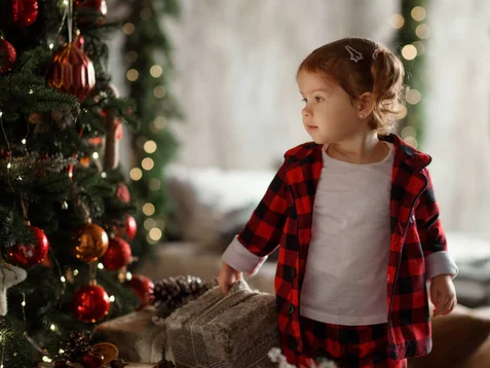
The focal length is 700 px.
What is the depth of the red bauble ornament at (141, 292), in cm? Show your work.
Edge pixels: (133, 274), (151, 303)
True size ~ 11.9 cm
Apparent size = sqrt((151 - 133)**2 + (303 - 274)**2) = 34 px
Distance = focal length * true size / apparent size = 700 * 11.9 / 34 = 245.0 cm
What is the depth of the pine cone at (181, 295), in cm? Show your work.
Edge pixels: (158, 316), (212, 283)
True size ~ 19.4 cm
Apparent size = sqrt((212 - 158)**2 + (316 - 283)**2) = 63 px
Distance = focal length * true size / apparent size = 700 * 19.4 / 63 = 215.6 cm
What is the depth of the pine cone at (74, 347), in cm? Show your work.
Edge pixels: (59, 348), (90, 348)
True size ~ 8.0 cm
Apparent size = 90 - 59 = 31 px
Distance = focal length * true size / apparent size = 700 * 8.0 / 31 = 180.6 cm
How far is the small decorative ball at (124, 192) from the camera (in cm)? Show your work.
Edge pixels: (123, 183), (123, 203)
True size ~ 6.3 cm
Apparent size = 203 - 183 = 20 px
Distance = focal length * true size / apparent size = 700 * 6.3 / 20 = 220.5 cm
